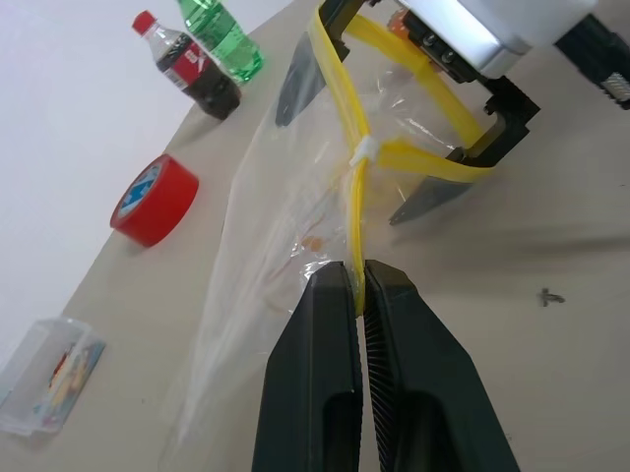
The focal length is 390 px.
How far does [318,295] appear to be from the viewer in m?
0.077

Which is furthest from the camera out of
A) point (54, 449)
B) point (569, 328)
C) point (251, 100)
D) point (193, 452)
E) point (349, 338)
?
point (251, 100)

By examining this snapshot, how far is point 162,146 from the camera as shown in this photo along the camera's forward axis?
2.264 ft

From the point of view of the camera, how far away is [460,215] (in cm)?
18.4

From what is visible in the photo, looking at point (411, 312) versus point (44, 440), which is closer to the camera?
point (411, 312)

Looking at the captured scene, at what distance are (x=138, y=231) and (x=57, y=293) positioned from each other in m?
0.241

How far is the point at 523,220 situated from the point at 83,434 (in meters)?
0.360

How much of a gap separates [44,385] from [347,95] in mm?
448

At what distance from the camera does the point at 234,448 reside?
19.3 centimetres

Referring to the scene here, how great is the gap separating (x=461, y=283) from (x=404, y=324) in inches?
4.24

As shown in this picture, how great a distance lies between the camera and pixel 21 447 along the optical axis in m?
0.380

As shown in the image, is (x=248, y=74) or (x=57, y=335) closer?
(x=57, y=335)

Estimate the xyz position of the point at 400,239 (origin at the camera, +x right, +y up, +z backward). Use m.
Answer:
(0.044, 0.000, -0.202)

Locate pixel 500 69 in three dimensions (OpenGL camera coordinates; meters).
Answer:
(0.055, 0.050, -0.113)

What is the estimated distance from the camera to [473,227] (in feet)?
0.578

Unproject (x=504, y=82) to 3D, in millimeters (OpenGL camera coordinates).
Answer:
(77, 64, -155)

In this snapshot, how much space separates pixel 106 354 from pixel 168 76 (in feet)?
1.122

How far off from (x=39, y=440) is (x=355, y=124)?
0.432 m

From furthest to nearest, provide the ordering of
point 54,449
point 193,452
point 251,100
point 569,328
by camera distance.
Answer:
point 251,100 > point 54,449 > point 193,452 > point 569,328

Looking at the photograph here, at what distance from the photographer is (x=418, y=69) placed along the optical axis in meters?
0.177

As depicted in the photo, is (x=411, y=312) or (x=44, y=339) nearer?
(x=411, y=312)

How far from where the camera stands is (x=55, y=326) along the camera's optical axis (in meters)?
0.410

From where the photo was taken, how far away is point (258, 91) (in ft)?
1.687
